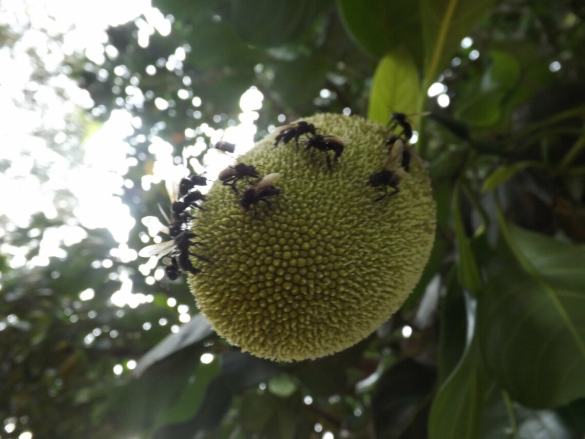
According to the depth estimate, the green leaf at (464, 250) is 0.114m from the camera.
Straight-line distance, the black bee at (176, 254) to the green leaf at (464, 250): 0.058m.
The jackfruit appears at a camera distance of 0.085m.
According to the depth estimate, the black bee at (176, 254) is 0.088m from the camera.
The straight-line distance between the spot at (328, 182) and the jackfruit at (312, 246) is 0.010m.
